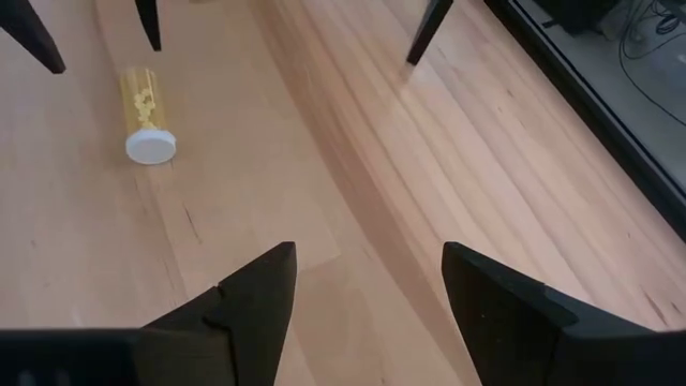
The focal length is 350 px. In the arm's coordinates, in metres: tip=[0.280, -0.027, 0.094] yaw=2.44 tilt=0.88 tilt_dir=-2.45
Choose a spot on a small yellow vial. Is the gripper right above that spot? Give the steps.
Small yellow vial: at (151, 140)
Spot straight below the gripper: (318, 312)
Gap right in the image ≈ -0.107 m
Gap up in the image ≈ 0.089 m
Image right, in the arm's axes = (cos(yaw), sin(yaw)) = (cos(2.44), sin(2.44)) = (-0.764, 0.645)
Image up, in the arm's axes = (-sin(yaw), cos(yaw)) = (-0.645, -0.764)
Move = gap right × image right + gap up × image up = -0.107 × (-0.764, 0.645) + 0.089 × (-0.645, -0.764) = (0.024, -0.137) m
New position = tip + move = (0.280, -0.027) + (0.024, -0.137) = (0.304, -0.164) m
Length of the move = √(0.024² + (-0.137)²) = 0.139 m
Lined up (within 0.02 m)? 0.139 ≥ 0.02, so no
